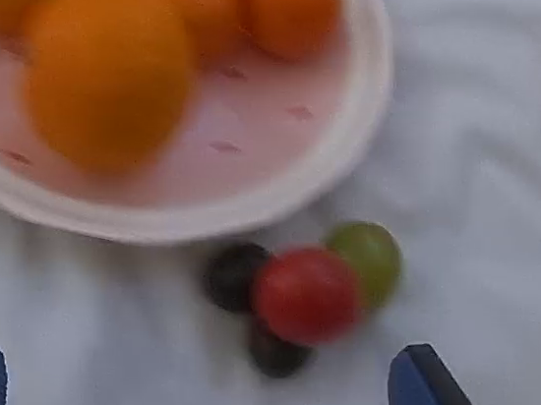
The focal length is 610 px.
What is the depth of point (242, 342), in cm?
19.5
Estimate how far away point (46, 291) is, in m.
0.187
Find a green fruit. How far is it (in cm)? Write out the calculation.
Location: (364, 246)
Opposite edges: (346, 223), (393, 291)
Size in the image = sqrt((393 - 346)**2 + (291 - 223)**2) = 83 px
True size ~ 2.8 cm
Depth = focal length * true size / size in the image = 610 * 2.8 / 83 = 20.6 cm
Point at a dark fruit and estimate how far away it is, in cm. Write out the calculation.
Location: (232, 267)
Opposite edges: (220, 308), (244, 243)
Size in the image = sqrt((244 - 220)**2 + (308 - 243)**2) = 69 px
True size ~ 2.3 cm
Depth = focal length * true size / size in the image = 610 * 2.3 / 69 = 20.3 cm
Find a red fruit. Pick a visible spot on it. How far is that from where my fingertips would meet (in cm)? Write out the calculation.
Where the fingertips would meet: at (194, 348), depth ~ 13.1 cm
Red fruit: at (303, 290), depth ~ 17.2 cm
Forward = object depth - fingertip depth = 17.2 - 13.1 = 4.1 cm
Right of the fingertips ~ 3.2 cm
Down from the fingertips ~ -0.6 cm
Straight-line distance = sqrt(forward**2 + right**2 + down**2) = sqrt(4.1**2 + 3.2**2 + (-0.6)**2) = 5.2 cm
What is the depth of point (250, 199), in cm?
19.7
